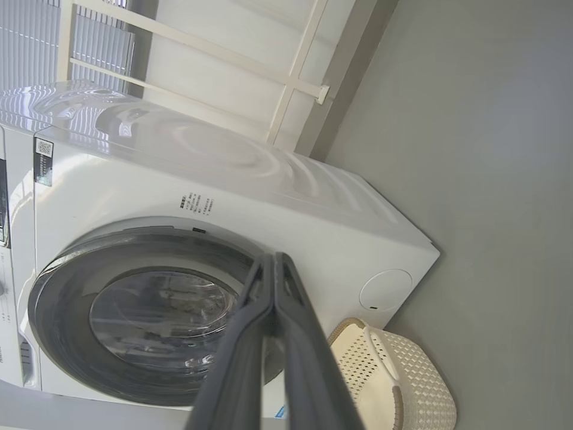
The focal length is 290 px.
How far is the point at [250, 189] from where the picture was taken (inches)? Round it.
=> 18 in
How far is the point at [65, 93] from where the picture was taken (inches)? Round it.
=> 19 in
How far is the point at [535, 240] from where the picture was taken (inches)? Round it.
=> 17 in
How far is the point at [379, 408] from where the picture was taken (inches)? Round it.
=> 24 in
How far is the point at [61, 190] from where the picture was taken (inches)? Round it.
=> 15 in
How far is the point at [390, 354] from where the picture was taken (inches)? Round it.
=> 18 in
